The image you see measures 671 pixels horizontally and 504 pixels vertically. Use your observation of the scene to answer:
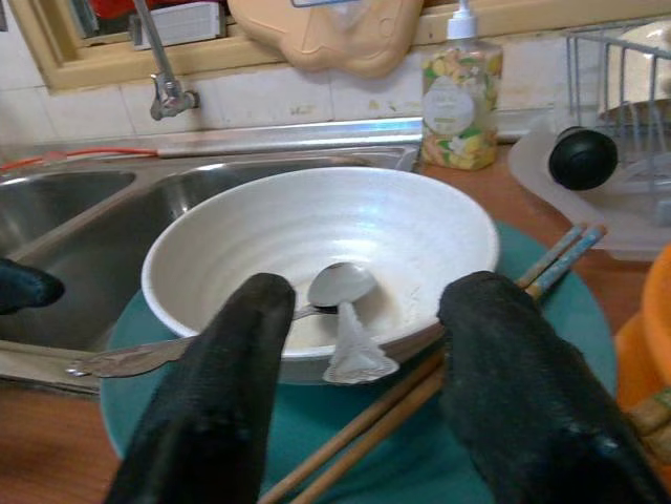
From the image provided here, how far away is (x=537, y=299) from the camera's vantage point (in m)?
0.200

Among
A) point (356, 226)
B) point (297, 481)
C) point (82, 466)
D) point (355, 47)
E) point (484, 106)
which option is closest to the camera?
point (297, 481)

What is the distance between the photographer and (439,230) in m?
0.223

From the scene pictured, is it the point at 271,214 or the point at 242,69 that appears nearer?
the point at 271,214

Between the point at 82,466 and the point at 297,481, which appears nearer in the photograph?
the point at 297,481

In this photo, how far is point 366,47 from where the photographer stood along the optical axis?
0.545 metres

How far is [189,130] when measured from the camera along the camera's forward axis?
2.350ft

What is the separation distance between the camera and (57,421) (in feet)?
0.726

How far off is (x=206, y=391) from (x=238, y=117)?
26.34 inches

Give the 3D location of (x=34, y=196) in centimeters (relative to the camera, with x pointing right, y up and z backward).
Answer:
(-52.2, 8.6, -73.4)

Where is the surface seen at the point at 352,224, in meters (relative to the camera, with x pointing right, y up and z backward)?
(0.013, 0.014, -0.267)

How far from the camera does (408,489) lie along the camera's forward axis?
0.136 meters

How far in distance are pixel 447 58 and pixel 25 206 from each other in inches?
29.44

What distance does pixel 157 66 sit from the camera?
635mm

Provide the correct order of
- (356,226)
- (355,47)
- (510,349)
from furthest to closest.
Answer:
(355,47), (356,226), (510,349)

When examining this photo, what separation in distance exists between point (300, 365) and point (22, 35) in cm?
90.3

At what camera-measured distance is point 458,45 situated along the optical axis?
0.419m

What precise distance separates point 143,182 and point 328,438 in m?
0.538

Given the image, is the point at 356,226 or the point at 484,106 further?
the point at 484,106

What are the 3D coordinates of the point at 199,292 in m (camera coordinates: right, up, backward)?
(-0.070, -0.024, -0.220)

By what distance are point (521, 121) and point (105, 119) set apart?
0.702 meters

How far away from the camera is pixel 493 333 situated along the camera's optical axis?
0.250 ft

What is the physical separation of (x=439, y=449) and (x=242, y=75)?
62.2 centimetres
